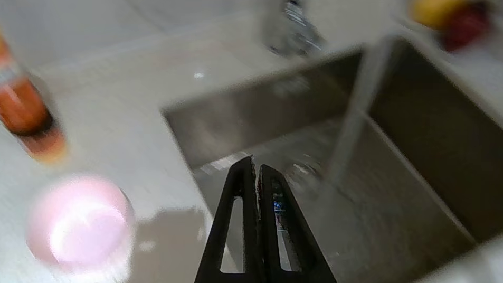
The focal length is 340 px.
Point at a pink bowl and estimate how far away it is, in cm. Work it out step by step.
Pixel: (82, 213)
Opposite edges: (62, 268), (97, 177)
Size in the image = √((97 - 62)² + (268 - 177)²) = 97 px
Actual size ≈ 12.4 cm
Depth = focal length × actual size / size in the image = 340 × 12.4 / 97 = 43.5 cm
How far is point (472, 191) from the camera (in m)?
0.670
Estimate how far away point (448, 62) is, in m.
0.646
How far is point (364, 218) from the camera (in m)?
0.699
